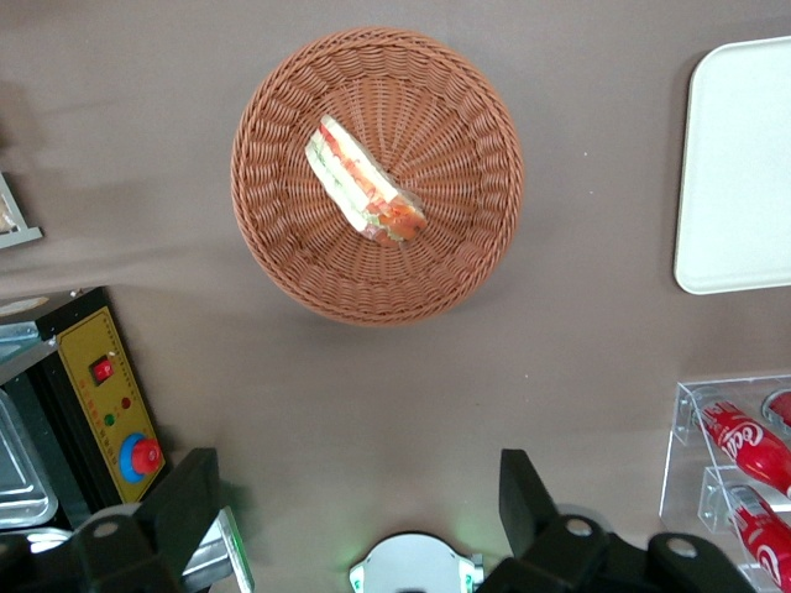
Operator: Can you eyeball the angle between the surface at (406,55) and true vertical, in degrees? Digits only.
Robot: 29
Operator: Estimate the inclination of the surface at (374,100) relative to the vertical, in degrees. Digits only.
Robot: 89
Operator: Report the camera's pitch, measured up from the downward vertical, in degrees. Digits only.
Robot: 19
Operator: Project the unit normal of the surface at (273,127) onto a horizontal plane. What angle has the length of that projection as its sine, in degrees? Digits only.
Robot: 58
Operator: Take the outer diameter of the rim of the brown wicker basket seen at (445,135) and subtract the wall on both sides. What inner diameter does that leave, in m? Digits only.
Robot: 0.273
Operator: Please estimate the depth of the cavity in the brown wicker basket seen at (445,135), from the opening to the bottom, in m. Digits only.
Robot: 0.044
